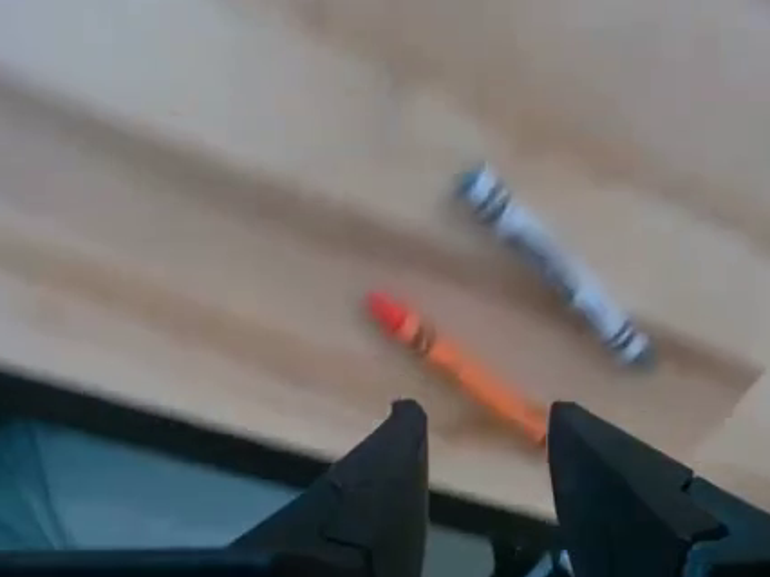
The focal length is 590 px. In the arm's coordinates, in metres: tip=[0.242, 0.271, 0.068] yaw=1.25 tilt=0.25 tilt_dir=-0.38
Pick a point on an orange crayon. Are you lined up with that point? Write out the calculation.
Orange crayon: at (458, 369)
Where the gripper would land: (482, 241)
Offset right in the picture ≈ -0.007 m
Offset up in the picture ≈ -0.046 m
Picture right, in the arm's axes = (cos(yaw), sin(yaw)) = (cos(1.25), sin(1.25)) = (0.315, 0.949)
Picture up, in the arm's axes = (-sin(yaw), cos(yaw)) = (-0.949, 0.315)
Move = offset right × picture right + offset up × picture up = -0.007 × (0.315, 0.949) + (-0.046) × (-0.949, 0.315) = (0.041, -0.021) m
New position = tip + move = (0.242, 0.271) + (0.041, -0.021) = (0.283, 0.250) m
Length of the move = √(0.041² + (-0.021)²) = 0.046 m
Lined up (within 0.02 m)? 0.046 ≥ 0.02, so no
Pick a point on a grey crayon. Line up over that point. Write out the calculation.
Grey crayon: at (555, 270)
Where the gripper would land: (482, 241)
Offset right in the picture ≈ 0.022 m
Offset up in the picture ≈ -0.010 m
Picture right, in the arm's axes = (cos(yaw), sin(yaw)) = (cos(1.25), sin(1.25)) = (0.315, 0.949)
Picture up, in the arm's axes = (-sin(yaw), cos(yaw)) = (-0.949, 0.315)
Move = offset right × picture right + offset up × picture up = 0.022 × (0.315, 0.949) + (-0.010) × (-0.949, 0.315) = (0.016, 0.018) m
New position = tip + move = (0.242, 0.271) + (0.016, 0.018) = (0.258, 0.289) m
Length of the move = √(0.016² + 0.018²) = 0.024 m
Already lined up (within 0.02 m)? 0.024 ≥ 0.02, so no
